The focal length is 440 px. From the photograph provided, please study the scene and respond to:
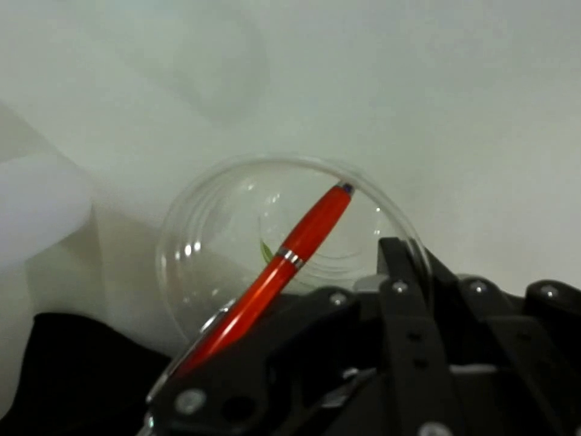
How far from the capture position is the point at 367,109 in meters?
0.246

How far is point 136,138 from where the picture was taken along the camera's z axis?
273mm

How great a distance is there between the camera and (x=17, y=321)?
32.9 cm

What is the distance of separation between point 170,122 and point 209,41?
0.052 m

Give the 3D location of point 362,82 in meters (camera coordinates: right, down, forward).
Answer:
(0.039, -0.074, 0.242)

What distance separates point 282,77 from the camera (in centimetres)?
24.8

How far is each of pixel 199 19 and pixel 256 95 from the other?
0.162 ft

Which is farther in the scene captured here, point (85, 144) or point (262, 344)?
point (85, 144)

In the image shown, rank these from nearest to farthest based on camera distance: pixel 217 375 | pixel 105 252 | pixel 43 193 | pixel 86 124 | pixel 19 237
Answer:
pixel 217 375
pixel 19 237
pixel 43 193
pixel 86 124
pixel 105 252

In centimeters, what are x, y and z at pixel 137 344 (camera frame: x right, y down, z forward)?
(-10.4, 8.7, 31.1)

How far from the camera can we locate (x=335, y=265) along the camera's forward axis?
0.896ft

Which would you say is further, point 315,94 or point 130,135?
point 130,135

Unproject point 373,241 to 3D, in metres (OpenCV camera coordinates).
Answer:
(0.051, 0.015, 0.267)

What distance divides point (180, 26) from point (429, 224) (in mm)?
180

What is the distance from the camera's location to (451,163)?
0.810ft

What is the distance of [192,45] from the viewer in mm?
250

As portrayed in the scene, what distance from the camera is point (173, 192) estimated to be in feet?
0.920

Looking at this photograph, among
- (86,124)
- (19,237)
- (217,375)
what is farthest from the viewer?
(86,124)

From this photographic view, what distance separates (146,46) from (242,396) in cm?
22.3

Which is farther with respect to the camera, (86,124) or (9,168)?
(86,124)

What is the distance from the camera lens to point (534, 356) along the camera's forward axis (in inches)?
3.45

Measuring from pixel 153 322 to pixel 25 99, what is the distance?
16.0cm

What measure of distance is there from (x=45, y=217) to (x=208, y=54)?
0.408 feet
